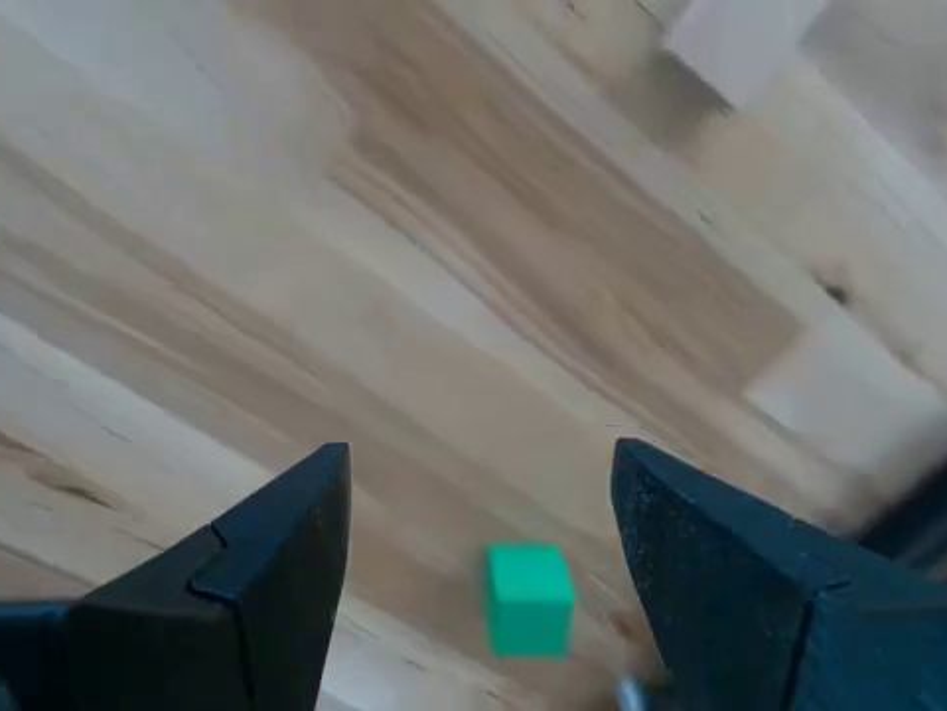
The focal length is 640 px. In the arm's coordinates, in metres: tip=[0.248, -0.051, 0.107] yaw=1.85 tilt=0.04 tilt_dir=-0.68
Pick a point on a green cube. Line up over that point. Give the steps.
Green cube: at (531, 595)
Going straight down, the gripper lands at: (468, 278)
Error right in the image ~ 0.026 m
Error up in the image ~ -0.117 m
Image right, in the arm's axes = (cos(yaw), sin(yaw)) = (cos(1.85), sin(1.85)) = (-0.276, 0.961)
Image up, in the arm's axes = (-sin(yaw), cos(yaw)) = (-0.961, -0.276)
Move = error right * image right + error up * image up = 0.026 * (-0.276, 0.961) + (-0.117) * (-0.961, -0.276) = (0.105, 0.057) m
Target = tip + move = (0.248, -0.051) + (0.105, 0.057) = (0.353, 0.006) m
Distance to move = sqrt(0.105**2 + 0.057**2) = 0.119 m
Already lined up (within 0.02 m)? 0.119 >= 0.02, so no
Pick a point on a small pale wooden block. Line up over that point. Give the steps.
Small pale wooden block: at (734, 38)
Going straight down, the gripper lands at: (468, 278)
Error right in the image ~ 0.081 m
Error up in the image ~ 0.077 m
Image right, in the arm's axes = (cos(yaw), sin(yaw)) = (cos(1.85), sin(1.85)) = (-0.276, 0.961)
Image up, in the arm's axes = (-sin(yaw), cos(yaw)) = (-0.961, -0.276)
Move = error right * image right + error up * image up = 0.081 * (-0.276, 0.961) + 0.077 * (-0.961, -0.276) = (-0.096, 0.057) m
Target = tip + move = (0.248, -0.051) + (-0.096, 0.057) = (0.152, 0.006) m
Distance to move = sqrt((-0.096)**2 + 0.057**2) = 0.112 m
Already lined up (within 0.02 m)? 0.112 >= 0.02, so no
